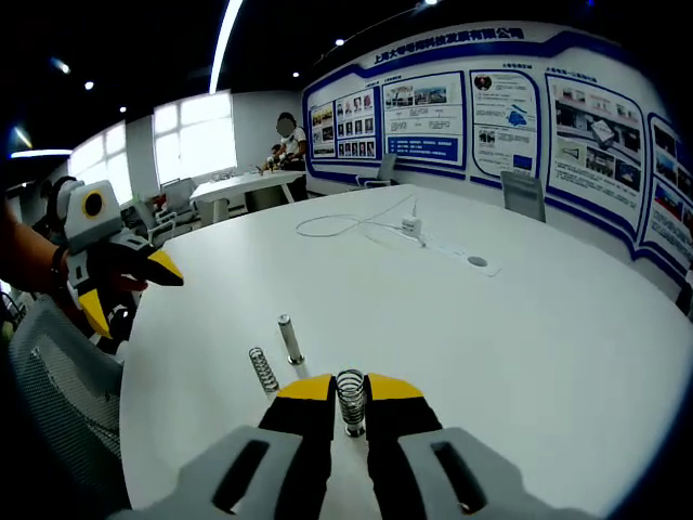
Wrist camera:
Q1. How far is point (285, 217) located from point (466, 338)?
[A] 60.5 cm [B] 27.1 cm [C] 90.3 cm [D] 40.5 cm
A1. [A] 60.5 cm

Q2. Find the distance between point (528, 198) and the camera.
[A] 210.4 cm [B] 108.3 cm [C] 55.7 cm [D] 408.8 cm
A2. [B] 108.3 cm

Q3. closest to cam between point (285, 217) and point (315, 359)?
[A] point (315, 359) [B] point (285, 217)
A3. [A] point (315, 359)

